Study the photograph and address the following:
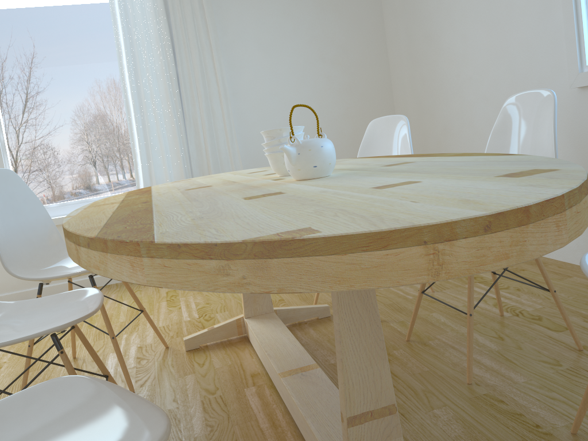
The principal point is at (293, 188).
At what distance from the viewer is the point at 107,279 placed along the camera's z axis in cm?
369

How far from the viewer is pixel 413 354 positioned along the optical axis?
1.87 metres

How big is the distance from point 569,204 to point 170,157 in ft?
10.7

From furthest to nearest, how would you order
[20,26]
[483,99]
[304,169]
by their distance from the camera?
1. [20,26]
2. [483,99]
3. [304,169]

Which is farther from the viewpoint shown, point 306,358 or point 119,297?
point 119,297

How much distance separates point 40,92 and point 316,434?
3.24m

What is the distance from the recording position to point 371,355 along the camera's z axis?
3.44ft

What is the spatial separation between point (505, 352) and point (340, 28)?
298 cm

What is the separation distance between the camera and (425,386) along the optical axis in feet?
5.37

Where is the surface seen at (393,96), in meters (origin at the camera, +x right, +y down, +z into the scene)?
(0.83, -0.77, 4.24)

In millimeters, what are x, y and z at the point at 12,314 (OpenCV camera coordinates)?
(-817, 367, 1473)

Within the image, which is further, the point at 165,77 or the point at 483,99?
the point at 165,77

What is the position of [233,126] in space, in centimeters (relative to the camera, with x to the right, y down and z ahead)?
(-45, -47, 382)

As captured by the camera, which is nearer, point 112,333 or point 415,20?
point 112,333

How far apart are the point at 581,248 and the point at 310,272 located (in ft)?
8.12

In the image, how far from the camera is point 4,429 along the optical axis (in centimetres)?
80

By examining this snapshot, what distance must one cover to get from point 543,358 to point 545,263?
3.76ft

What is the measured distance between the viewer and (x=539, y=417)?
4.55 feet

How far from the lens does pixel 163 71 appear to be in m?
3.63

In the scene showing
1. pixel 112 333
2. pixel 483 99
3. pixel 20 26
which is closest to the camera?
pixel 112 333

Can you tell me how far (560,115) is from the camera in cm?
258

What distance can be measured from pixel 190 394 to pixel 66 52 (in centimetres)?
279

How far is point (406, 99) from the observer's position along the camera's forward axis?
13.3ft
